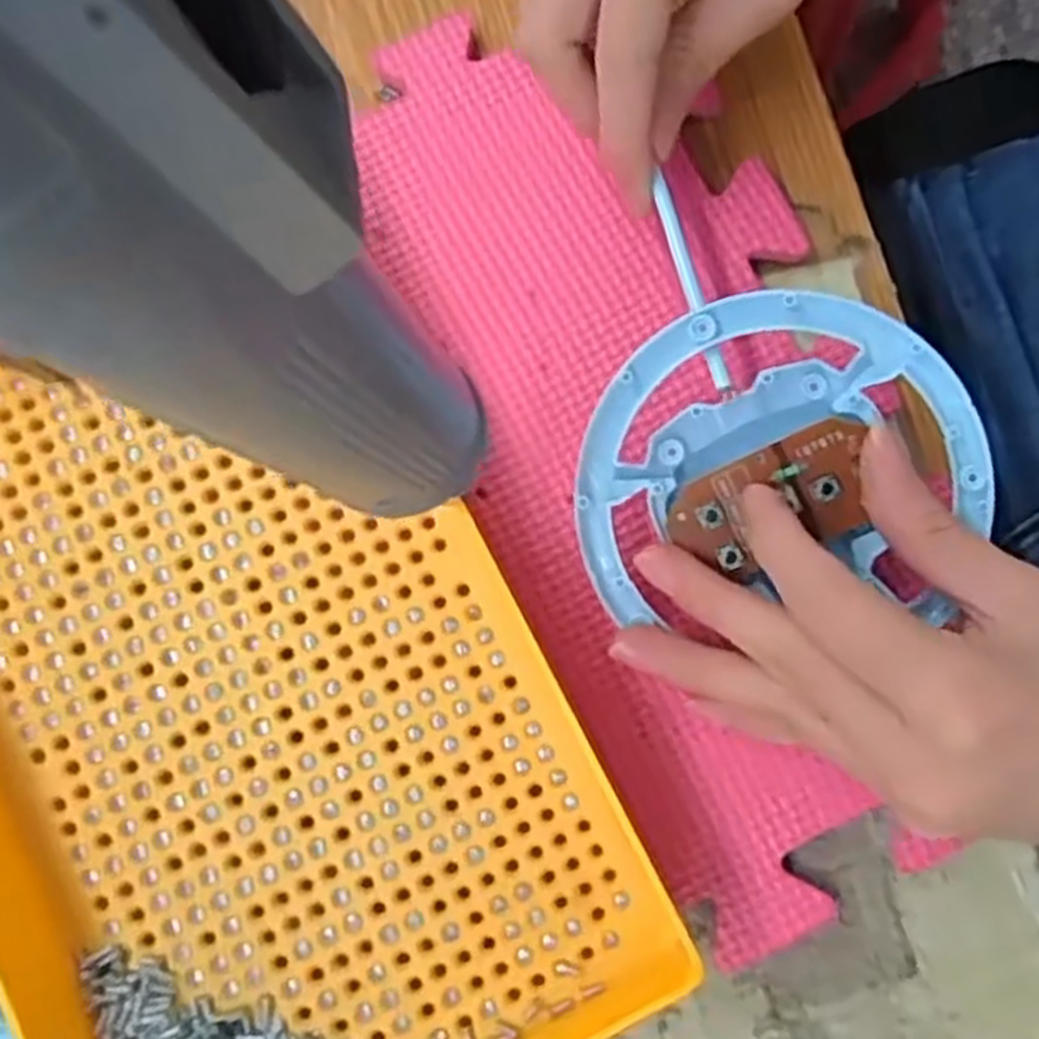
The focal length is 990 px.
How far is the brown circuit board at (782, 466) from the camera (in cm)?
25.9
